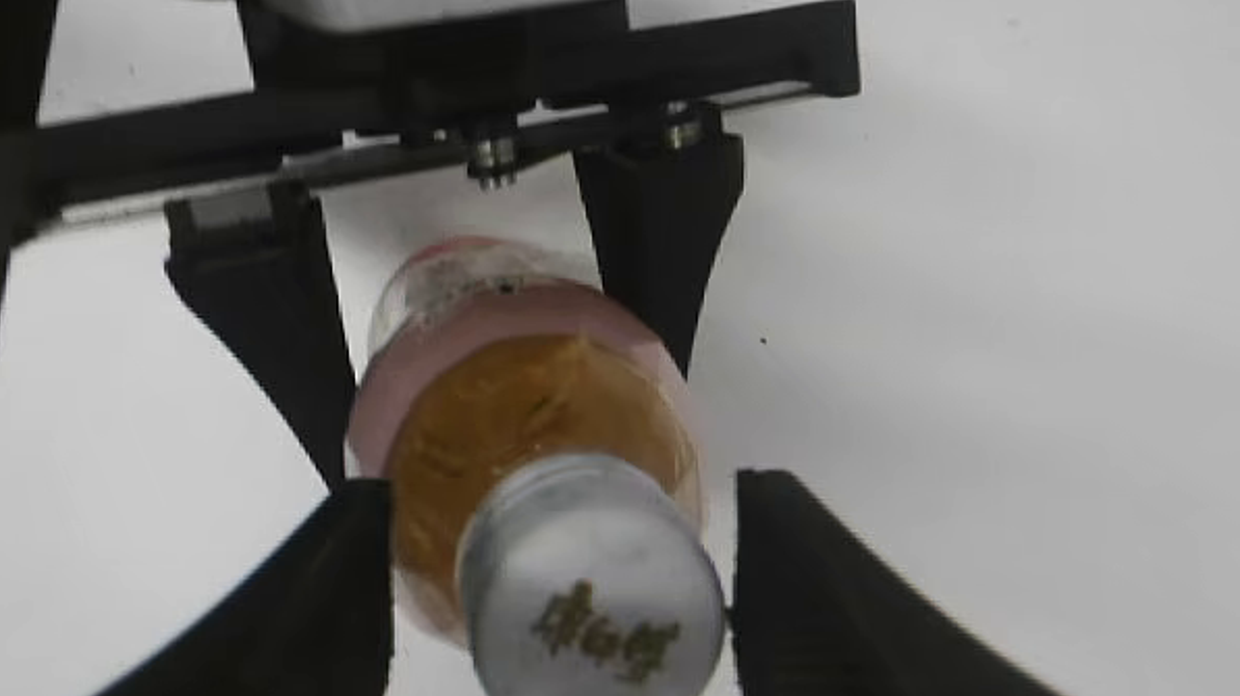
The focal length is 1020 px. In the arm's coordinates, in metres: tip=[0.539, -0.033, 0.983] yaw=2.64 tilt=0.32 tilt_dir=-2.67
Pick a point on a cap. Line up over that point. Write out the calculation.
Cap: at (590, 630)
Spot straight below the gripper: (570, 554)
Offset right in the image: about -0.003 m
Offset up in the image: about 0.001 m
Image right, in the arm's axes = (cos(yaw), sin(yaw)) = (cos(2.64), sin(2.64)) = (-0.877, 0.481)
Image up, in the arm's axes = (-sin(yaw), cos(yaw)) = (-0.481, -0.877)
Move = offset right * image right + offset up * image up = -0.003 * (-0.877, 0.481) + 0.001 * (-0.481, -0.877) = (0.002, -0.002) m
New position = tip + move = (0.539, -0.033) + (0.002, -0.002) = (0.541, -0.035) m
Distance to move = sqrt(0.002^2 + (-0.002)^2) = 0.003 m
Lined up before the move (within 0.02 m)? 0.003 < 0.02, so yes
